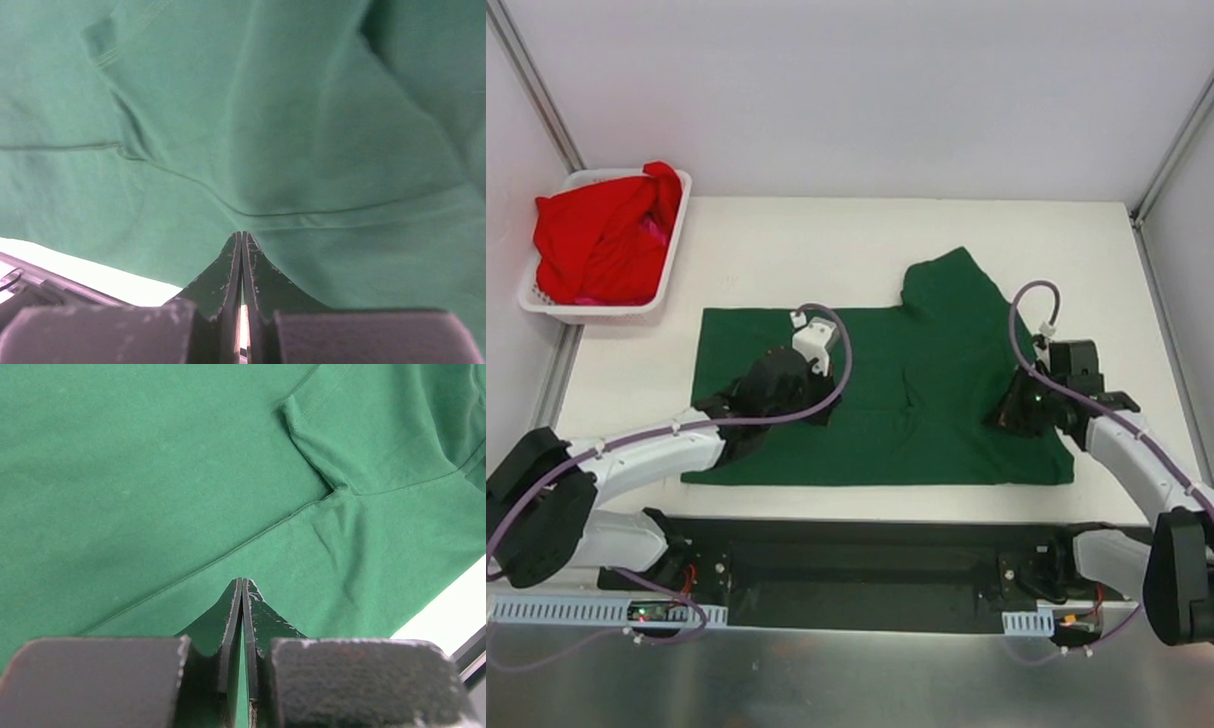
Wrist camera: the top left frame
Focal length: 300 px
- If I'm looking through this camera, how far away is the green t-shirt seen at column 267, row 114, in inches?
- 6.8 in
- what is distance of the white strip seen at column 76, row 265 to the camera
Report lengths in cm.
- 39.2 cm
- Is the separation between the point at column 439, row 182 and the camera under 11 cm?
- No
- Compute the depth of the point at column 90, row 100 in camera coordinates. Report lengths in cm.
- 26.0 cm
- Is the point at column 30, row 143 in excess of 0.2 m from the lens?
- Yes
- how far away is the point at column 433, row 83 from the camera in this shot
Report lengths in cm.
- 13.4 cm
